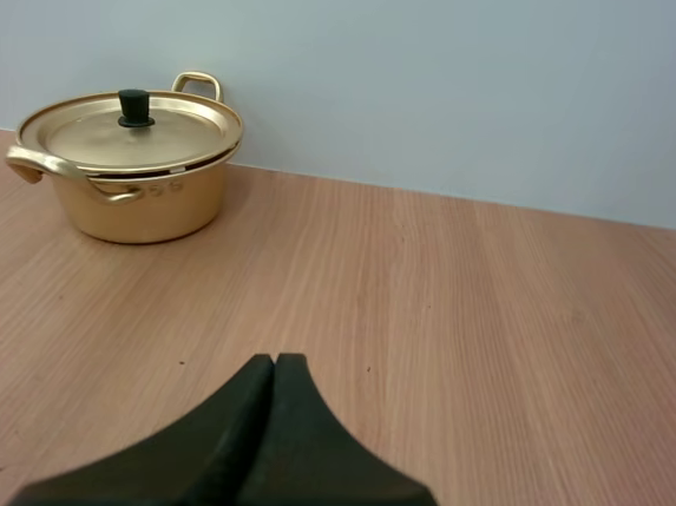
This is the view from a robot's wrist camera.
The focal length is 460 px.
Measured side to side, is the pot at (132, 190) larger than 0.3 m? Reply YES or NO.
NO.
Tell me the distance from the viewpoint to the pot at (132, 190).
31.9 cm, roughly.
